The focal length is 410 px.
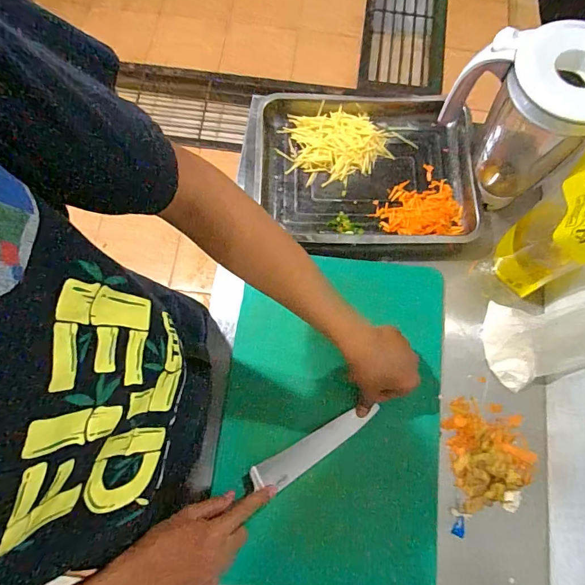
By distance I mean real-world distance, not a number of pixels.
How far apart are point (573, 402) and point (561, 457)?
0.245 feet

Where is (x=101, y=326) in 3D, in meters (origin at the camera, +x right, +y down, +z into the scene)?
(-0.136, 0.025, 0.303)

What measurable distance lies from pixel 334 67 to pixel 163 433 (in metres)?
1.73

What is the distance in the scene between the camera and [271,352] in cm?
58.4

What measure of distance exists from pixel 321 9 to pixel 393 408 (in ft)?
5.83

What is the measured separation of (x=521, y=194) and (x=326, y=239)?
29.7 cm

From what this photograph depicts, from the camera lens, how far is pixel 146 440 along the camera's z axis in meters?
0.37

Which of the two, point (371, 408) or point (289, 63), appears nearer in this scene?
point (371, 408)

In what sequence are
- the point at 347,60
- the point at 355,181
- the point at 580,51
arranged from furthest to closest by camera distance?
1. the point at 347,60
2. the point at 355,181
3. the point at 580,51

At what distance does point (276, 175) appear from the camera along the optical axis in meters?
0.66

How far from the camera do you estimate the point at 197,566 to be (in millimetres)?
436

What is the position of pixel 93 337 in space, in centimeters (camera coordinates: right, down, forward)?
(-13.8, 3.2, 29.7)

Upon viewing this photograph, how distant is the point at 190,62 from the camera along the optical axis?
1.84 m

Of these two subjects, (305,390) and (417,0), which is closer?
(305,390)

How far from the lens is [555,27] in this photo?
0.44m

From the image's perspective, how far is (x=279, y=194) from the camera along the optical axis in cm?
65.4

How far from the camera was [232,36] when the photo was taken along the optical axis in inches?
69.76

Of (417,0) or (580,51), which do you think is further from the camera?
(417,0)

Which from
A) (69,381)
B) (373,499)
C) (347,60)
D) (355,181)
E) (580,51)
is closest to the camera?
(69,381)

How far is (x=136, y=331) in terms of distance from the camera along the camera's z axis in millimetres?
340

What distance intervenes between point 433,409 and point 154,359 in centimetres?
37.3

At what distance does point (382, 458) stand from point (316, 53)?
166.0 centimetres

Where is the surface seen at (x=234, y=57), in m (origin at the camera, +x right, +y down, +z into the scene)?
(-0.244, -1.011, 1.804)
